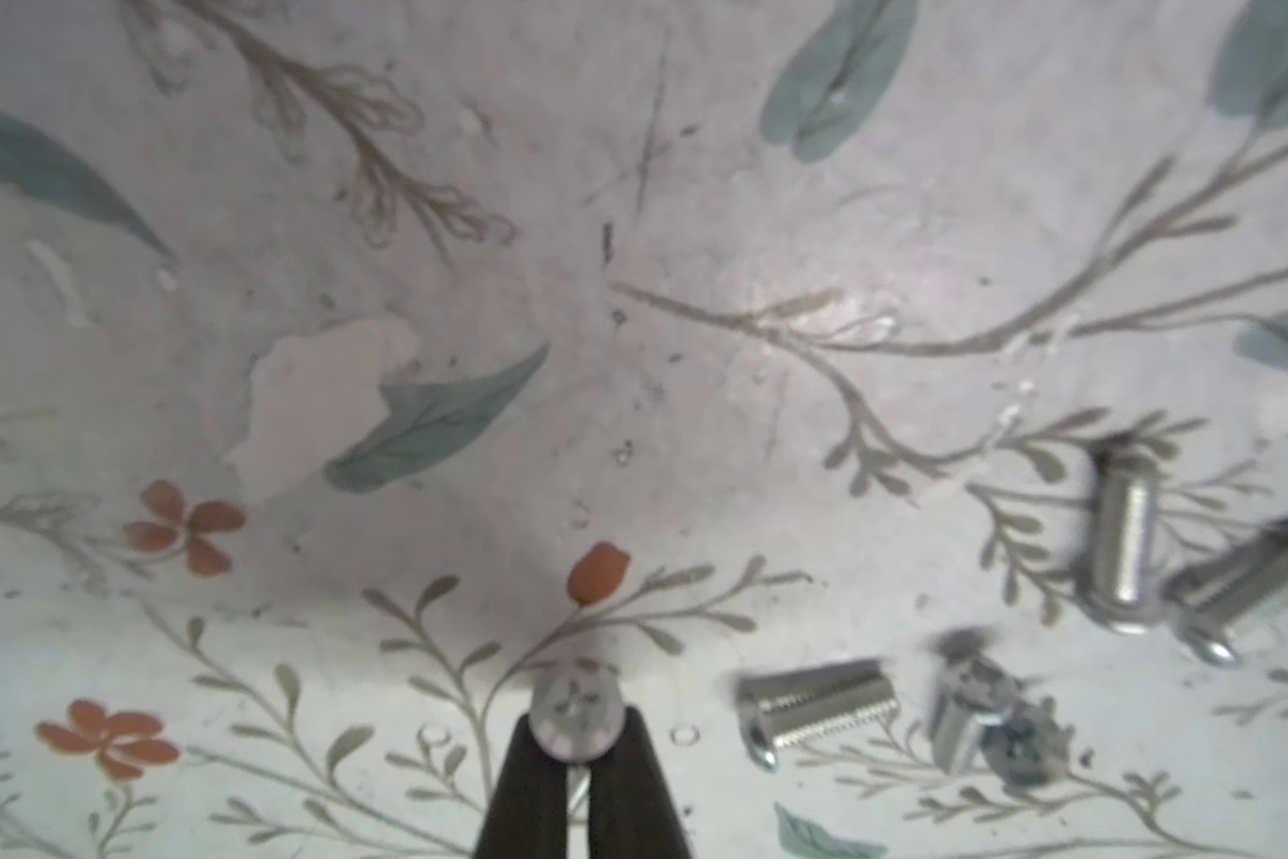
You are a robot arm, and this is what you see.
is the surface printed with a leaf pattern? Yes, it is.
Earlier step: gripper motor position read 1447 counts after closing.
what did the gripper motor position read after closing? It read 1447 counts after closing.
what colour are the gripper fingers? The gripper fingers are black.
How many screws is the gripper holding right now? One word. One
